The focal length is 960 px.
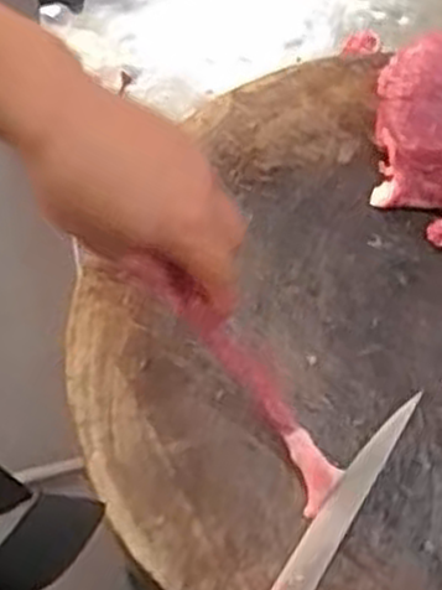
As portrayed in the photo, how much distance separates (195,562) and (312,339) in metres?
0.128

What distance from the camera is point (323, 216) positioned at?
1.837 ft

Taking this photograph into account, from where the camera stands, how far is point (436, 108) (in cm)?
52.9

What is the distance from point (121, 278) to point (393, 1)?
0.335m

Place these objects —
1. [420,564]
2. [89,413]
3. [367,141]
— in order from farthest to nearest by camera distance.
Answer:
[367,141] → [89,413] → [420,564]

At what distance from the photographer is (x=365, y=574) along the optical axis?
461 mm

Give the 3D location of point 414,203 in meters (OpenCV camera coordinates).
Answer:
(0.112, -0.052, 0.548)

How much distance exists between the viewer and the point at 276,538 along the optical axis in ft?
1.553

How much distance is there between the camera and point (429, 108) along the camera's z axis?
1.740 ft

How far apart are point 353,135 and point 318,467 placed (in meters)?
0.210

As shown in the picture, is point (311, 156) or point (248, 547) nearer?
point (248, 547)

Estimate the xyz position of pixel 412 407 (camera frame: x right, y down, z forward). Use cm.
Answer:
(9.8, 5.7, 49.2)

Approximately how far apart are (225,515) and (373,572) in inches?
2.96

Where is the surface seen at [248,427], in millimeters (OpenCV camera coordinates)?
(14, 67, 501)

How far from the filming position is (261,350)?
20.60 inches

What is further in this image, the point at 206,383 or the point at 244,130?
the point at 244,130

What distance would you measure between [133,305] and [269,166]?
0.119 metres

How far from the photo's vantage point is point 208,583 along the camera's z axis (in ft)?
1.530

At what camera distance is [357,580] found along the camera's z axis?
46.0 cm

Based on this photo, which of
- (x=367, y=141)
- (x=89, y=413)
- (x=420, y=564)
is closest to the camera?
(x=420, y=564)

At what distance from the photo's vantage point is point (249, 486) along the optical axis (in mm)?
487

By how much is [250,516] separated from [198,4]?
43.1cm

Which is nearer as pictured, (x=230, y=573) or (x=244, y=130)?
(x=230, y=573)
